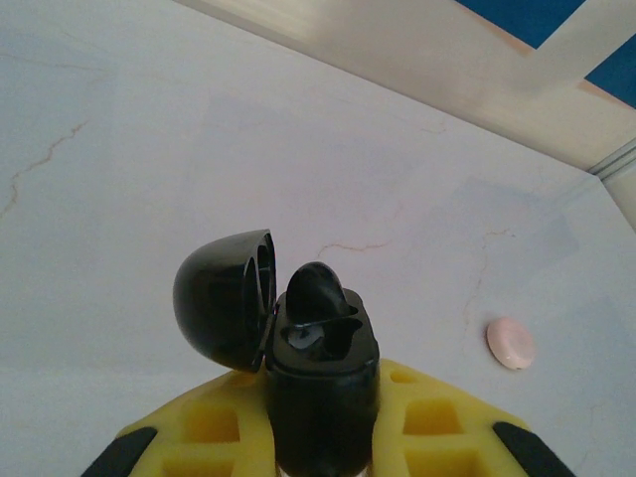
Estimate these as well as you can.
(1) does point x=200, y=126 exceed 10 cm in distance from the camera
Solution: yep
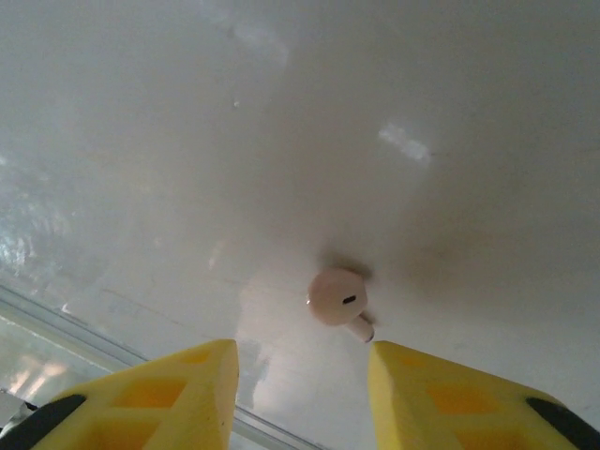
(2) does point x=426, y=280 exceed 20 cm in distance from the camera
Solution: nope
